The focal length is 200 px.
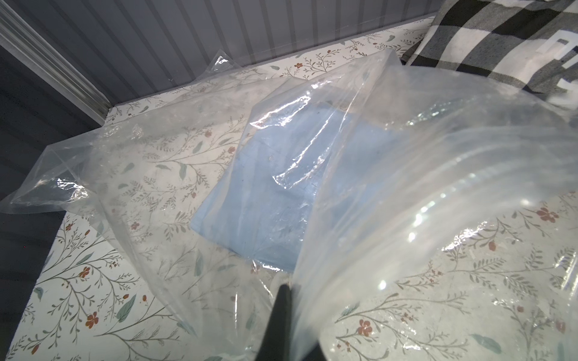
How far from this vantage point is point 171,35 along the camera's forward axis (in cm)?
45.3

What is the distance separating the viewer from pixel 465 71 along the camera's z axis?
0.294m

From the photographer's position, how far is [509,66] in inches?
10.15

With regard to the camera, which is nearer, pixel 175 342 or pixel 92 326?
pixel 175 342

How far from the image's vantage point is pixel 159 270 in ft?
0.975

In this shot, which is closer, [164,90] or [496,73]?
[496,73]

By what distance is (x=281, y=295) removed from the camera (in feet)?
0.275

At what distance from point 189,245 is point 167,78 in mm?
437

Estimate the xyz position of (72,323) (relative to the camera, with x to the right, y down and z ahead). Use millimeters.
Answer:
(-302, 189, 281)

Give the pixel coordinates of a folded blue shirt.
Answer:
(265, 199)

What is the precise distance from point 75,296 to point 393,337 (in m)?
0.438

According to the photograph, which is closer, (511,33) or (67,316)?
(511,33)

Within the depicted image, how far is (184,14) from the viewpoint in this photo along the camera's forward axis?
1.396 feet

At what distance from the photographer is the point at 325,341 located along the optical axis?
0.225m

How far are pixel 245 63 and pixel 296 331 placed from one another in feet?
1.894

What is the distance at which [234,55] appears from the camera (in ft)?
1.655

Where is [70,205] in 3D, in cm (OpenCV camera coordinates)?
(-41.1, 4.6, 37.9)

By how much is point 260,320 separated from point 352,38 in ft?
1.879
